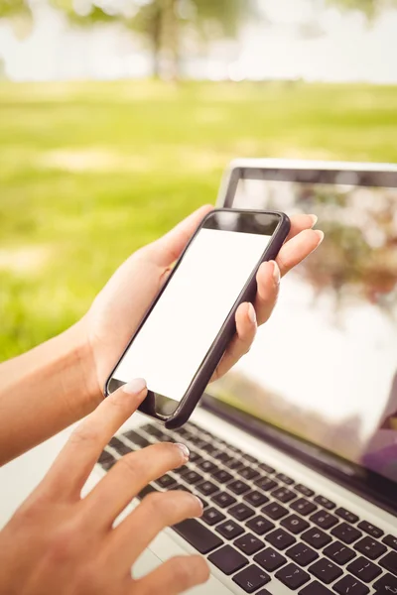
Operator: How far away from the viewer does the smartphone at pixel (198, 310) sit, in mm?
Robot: 475 mm
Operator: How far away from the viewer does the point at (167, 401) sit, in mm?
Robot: 444 mm
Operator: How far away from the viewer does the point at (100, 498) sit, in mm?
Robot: 359 mm
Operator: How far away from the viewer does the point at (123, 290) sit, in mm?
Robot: 546 mm
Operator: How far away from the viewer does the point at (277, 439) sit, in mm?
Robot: 534 mm
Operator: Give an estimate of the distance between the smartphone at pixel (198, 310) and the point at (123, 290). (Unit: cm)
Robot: 8.7 cm
